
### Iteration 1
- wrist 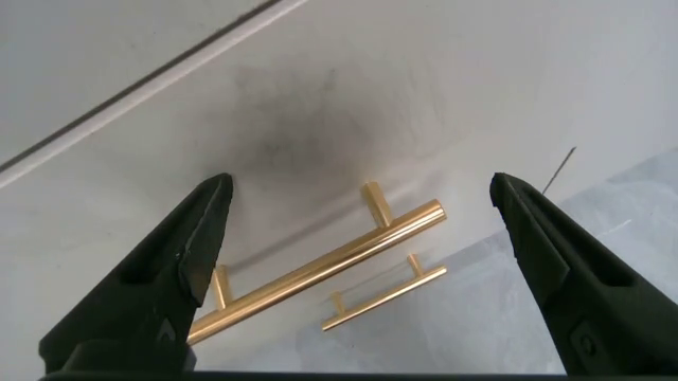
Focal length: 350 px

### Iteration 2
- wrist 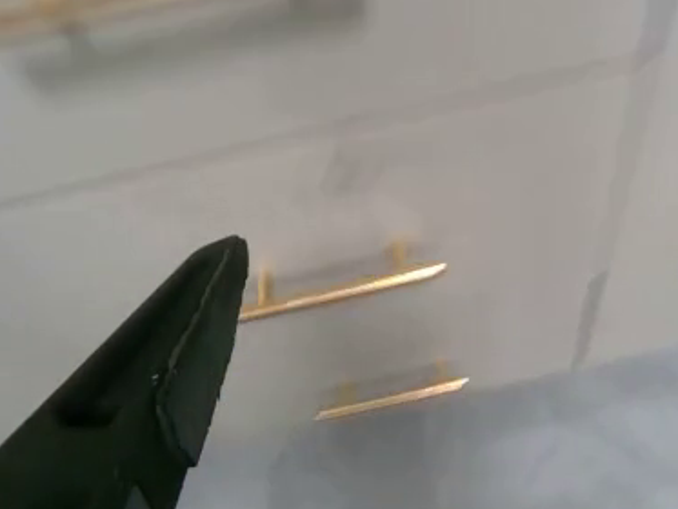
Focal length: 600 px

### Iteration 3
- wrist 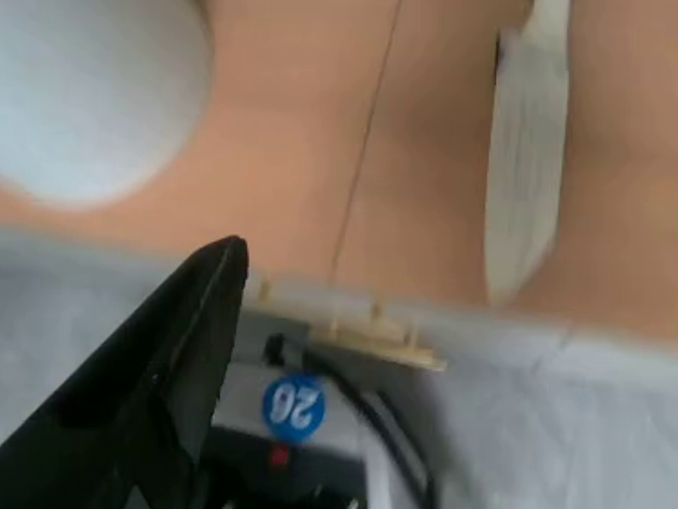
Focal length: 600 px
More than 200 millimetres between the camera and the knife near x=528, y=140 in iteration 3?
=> Yes

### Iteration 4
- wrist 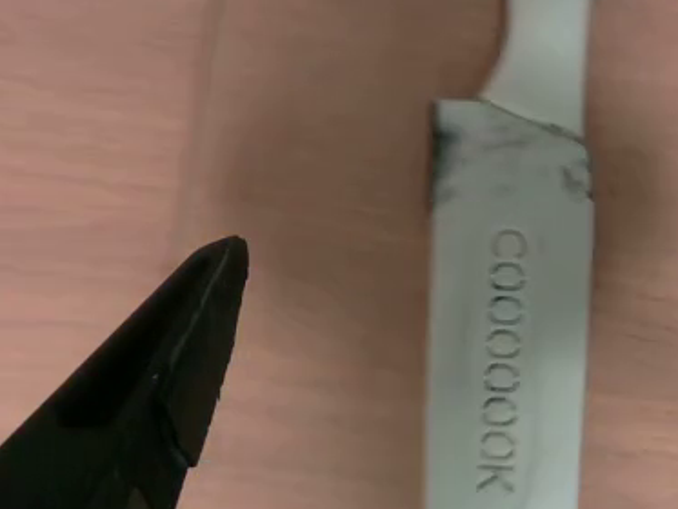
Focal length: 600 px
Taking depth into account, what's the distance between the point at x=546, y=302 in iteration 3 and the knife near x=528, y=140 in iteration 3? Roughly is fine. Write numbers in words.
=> Ninety-eight millimetres
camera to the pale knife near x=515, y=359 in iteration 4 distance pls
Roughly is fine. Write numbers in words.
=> One hundred sixty-eight millimetres
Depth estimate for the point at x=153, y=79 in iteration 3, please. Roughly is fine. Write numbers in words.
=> Three hundred fifty-nine millimetres
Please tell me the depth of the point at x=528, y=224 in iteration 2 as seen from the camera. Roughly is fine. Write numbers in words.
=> Four hundred thirty-three millimetres
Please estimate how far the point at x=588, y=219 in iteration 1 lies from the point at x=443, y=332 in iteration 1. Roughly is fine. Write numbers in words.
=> Two hundred ninety-five millimetres
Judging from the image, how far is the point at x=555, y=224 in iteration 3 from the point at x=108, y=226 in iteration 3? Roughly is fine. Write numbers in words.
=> Two hundred seventy-seven millimetres
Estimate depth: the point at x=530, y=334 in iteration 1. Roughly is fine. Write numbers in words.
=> Five hundred thirty-two millimetres
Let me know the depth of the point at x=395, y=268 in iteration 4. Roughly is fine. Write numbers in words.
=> One hundred eighty-seven millimetres
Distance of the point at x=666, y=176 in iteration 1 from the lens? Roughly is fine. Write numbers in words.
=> Five hundred thirty millimetres
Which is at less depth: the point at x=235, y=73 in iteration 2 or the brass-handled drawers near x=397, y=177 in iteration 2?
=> The point at x=235, y=73 in iteration 2
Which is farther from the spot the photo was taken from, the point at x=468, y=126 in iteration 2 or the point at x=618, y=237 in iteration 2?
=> The point at x=618, y=237 in iteration 2
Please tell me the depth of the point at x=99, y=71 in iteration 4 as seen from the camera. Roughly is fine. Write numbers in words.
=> Two hundred six millimetres
